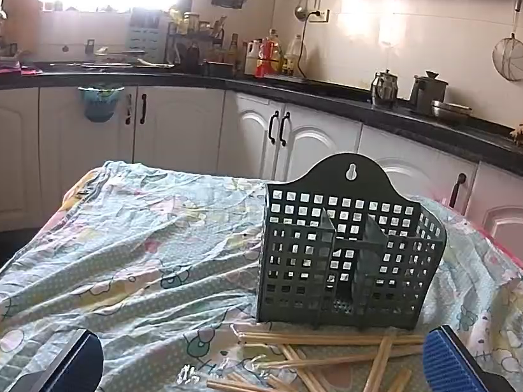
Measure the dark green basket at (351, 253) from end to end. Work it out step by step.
Actual size ≈ 17.6 cm
Edge pixels: (348, 325), (358, 155)
Size in pixels = √((358 − 348)² + (325 − 155)²) = 170 px
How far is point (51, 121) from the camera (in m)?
1.35
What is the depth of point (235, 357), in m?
0.33
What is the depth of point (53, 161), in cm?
142.0
